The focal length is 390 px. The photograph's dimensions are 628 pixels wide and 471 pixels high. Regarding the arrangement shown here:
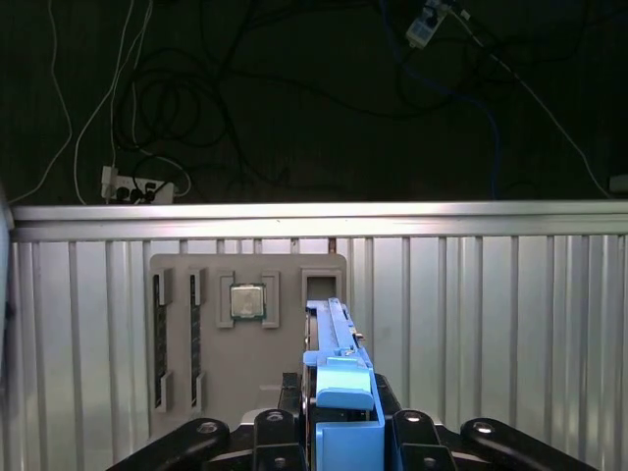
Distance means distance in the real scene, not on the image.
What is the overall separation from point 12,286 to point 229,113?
3.098 feet

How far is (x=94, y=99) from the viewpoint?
1.24m

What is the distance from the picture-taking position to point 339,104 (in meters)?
1.24

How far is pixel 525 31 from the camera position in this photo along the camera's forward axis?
4.053 ft

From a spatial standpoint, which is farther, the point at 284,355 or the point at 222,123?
the point at 222,123

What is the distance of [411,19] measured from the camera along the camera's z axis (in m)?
1.22

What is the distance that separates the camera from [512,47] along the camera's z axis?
4.058ft

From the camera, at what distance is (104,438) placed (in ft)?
1.39

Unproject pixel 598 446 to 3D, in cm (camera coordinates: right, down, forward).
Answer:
(32.0, 23.2, 43.3)

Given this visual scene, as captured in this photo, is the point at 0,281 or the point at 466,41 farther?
the point at 466,41

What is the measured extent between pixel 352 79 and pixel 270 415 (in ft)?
4.15

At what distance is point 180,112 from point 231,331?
1030mm

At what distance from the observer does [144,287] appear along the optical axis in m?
0.42

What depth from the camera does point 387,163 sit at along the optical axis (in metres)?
1.25

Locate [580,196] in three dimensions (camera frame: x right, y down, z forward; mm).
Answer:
(882, -146, 1271)

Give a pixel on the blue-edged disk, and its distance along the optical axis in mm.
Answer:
(334, 343), 167 mm

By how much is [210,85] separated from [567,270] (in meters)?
1.14

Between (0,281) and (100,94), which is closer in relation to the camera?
(0,281)
